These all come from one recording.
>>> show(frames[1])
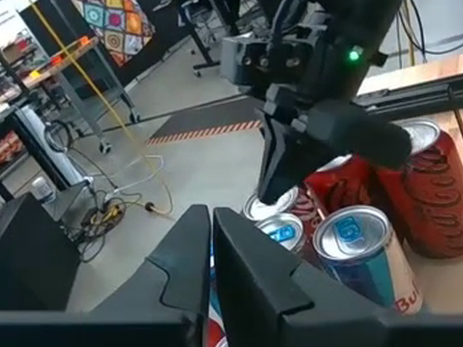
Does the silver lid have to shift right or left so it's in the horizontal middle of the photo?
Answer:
left
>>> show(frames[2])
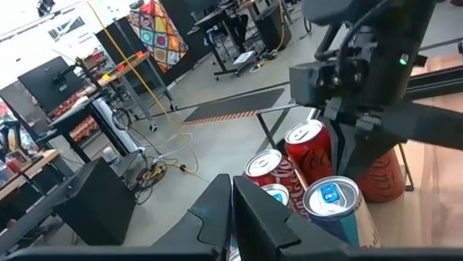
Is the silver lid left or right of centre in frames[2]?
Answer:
right
